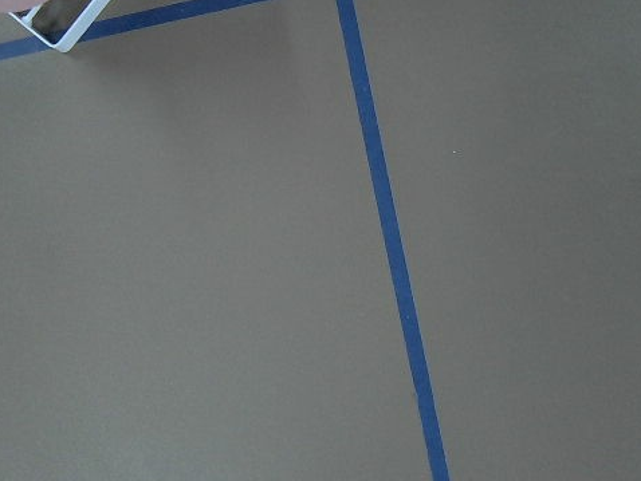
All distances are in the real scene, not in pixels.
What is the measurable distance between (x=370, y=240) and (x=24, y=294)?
0.718ft

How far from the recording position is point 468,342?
38.2 centimetres

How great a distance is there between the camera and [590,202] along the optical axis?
0.373 m

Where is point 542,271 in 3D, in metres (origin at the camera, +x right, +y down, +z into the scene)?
(0.133, 0.018, 0.377)

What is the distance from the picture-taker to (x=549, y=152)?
37.2 cm

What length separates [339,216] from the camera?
1.245ft

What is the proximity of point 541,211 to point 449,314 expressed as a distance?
8.2 cm

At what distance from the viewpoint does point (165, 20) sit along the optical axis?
14.77 inches

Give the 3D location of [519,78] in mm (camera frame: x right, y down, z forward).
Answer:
(118, -97, 369)

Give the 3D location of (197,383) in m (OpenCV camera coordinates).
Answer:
(-0.076, 0.089, 0.391)

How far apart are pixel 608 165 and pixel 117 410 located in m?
0.335

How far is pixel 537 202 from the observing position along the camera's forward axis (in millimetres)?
374

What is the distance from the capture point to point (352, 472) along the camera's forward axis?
38.8 centimetres

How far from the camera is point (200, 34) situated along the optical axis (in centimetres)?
37.5

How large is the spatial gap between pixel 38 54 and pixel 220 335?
0.207 meters

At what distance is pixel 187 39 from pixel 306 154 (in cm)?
10.1

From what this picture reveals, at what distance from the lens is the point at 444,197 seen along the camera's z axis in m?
0.376

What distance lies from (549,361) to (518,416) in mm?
38
